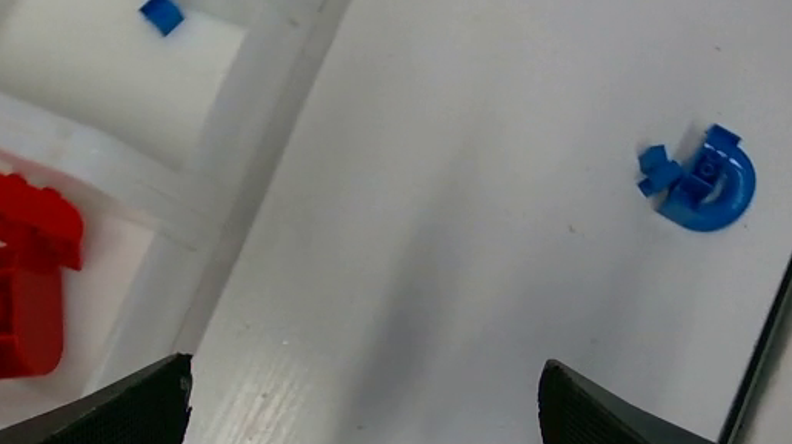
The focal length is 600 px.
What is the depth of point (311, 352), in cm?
30.5
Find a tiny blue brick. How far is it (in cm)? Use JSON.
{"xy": [162, 13], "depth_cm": 31.9}
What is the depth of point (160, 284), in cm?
26.7
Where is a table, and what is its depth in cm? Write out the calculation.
Pixel: (403, 372)
Endpoints: (265, 200), (735, 388)
Apparent size = √((735 − 265)² + (388 − 200)²) = 506 px
True size ≈ 25.9 cm
Distance from the camera = focal length × true size / apparent size = 600 × 25.9 / 506 = 30.7 cm
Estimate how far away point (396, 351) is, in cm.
30.5
